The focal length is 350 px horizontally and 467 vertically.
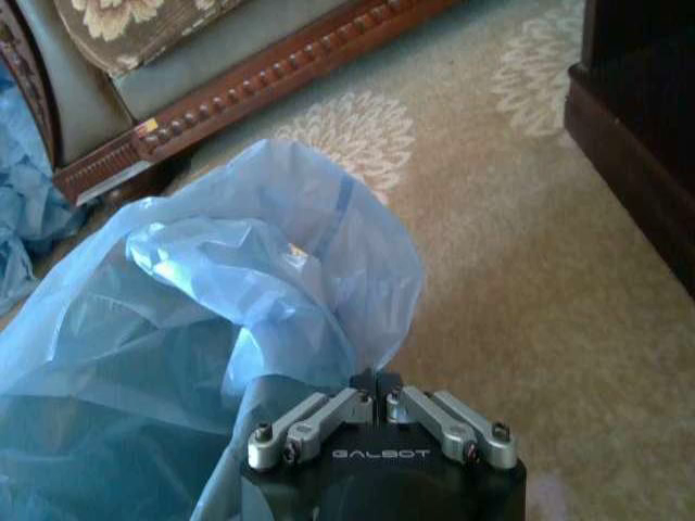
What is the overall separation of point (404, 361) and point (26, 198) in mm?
1156

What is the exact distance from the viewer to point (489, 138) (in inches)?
24.09

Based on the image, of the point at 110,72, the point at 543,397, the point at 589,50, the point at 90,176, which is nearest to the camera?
the point at 543,397

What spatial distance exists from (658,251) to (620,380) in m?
0.137

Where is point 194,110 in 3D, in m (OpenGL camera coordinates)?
(-0.371, 0.280, -0.841)

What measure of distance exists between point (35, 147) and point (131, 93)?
0.417 meters

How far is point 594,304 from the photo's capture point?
40.3 cm

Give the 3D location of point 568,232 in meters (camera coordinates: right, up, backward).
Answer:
(0.286, 0.033, -0.462)

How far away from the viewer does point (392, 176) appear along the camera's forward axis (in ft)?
2.151

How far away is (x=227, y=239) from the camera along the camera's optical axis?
0.204 metres

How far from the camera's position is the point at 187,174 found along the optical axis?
1014 mm

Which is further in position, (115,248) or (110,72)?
(110,72)

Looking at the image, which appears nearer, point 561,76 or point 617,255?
point 617,255

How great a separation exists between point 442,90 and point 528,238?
0.364 m

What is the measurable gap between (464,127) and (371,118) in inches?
8.63

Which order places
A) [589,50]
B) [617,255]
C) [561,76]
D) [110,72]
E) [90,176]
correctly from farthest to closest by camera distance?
1. [90,176]
2. [110,72]
3. [561,76]
4. [589,50]
5. [617,255]

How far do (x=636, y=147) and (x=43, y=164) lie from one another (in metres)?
1.336

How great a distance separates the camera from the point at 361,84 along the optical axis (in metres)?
0.889

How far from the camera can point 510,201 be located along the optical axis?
1.722 ft

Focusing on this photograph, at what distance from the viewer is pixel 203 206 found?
0.232m

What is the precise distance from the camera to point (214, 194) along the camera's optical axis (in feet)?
0.765

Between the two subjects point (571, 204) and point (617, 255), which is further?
point (571, 204)

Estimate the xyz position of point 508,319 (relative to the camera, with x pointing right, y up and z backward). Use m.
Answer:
(0.194, -0.049, -0.432)
